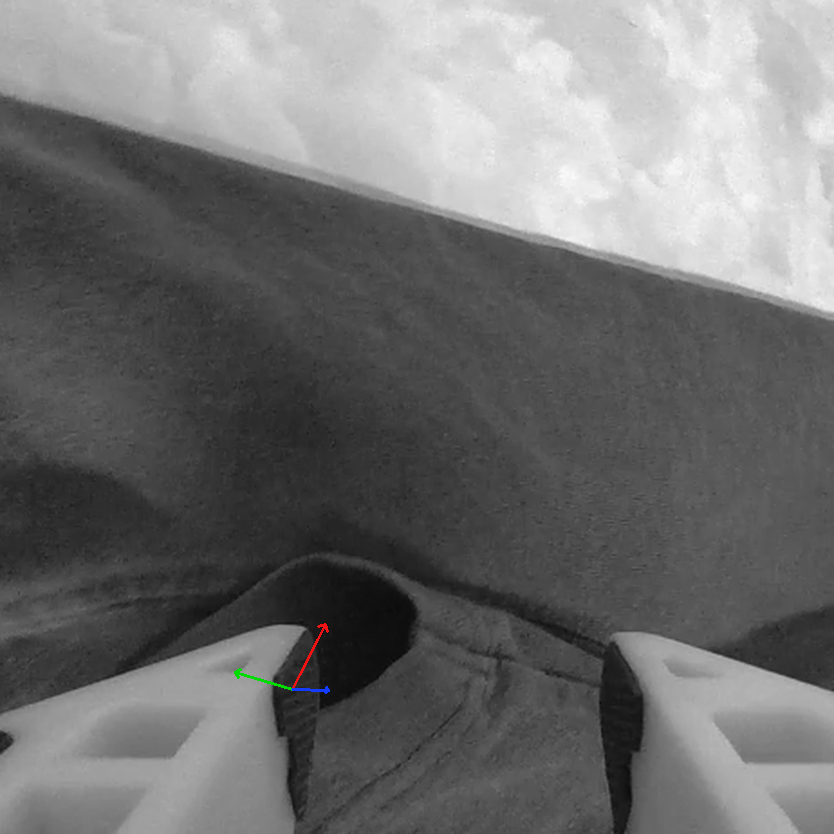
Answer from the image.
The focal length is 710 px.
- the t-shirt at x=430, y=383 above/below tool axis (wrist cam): up by 0.5 cm
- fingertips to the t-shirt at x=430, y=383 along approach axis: 8.0 cm
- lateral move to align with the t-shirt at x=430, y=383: left by 0.7 cm
